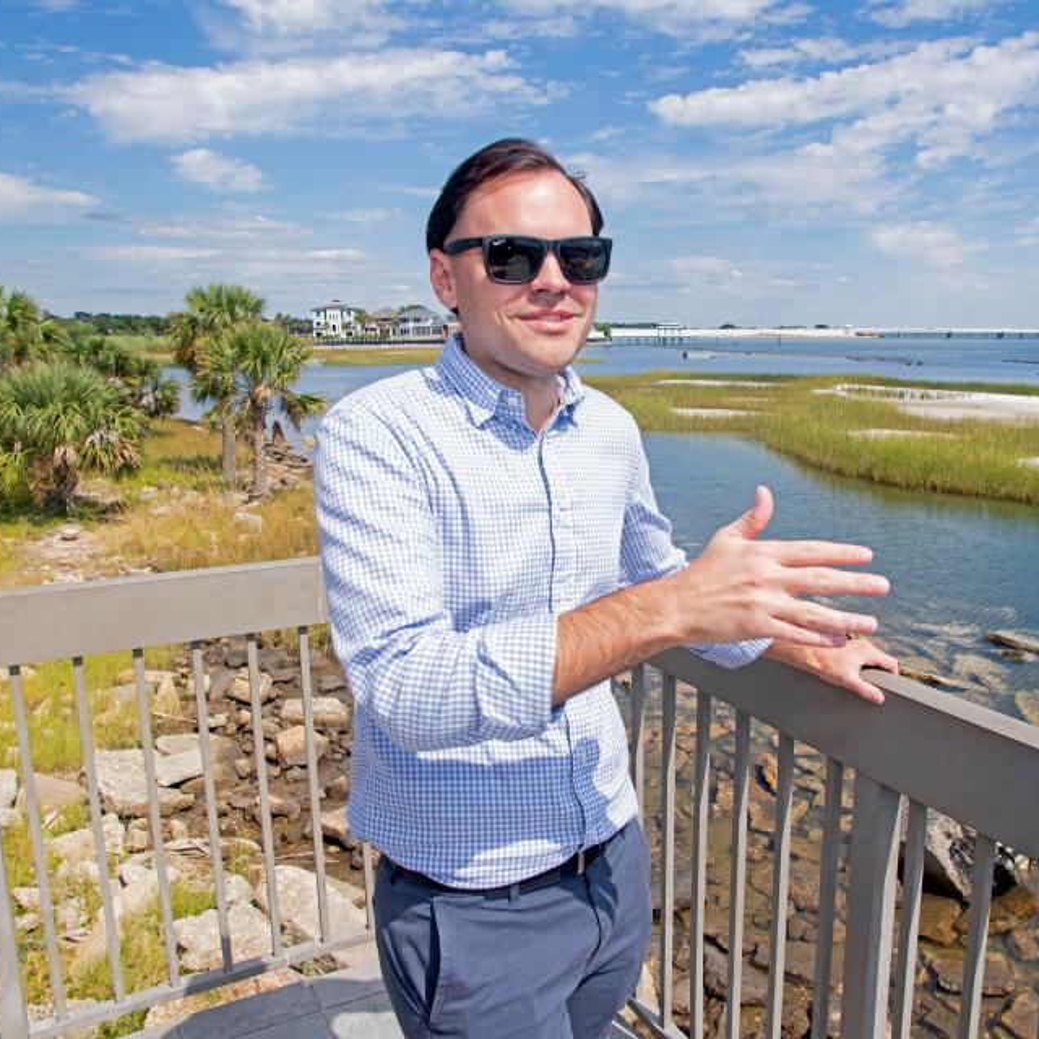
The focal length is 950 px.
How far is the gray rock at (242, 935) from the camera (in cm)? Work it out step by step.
Endpoints: (176, 946), (270, 927)
True size ≈ 39.0 cm
Apparent size = sqrt((270 - 176)^2 + (946 - 927)^2) = 96 px
Distance = focal length * true size / apparent size = 950 * 39.0 / 96 = 385.9 cm
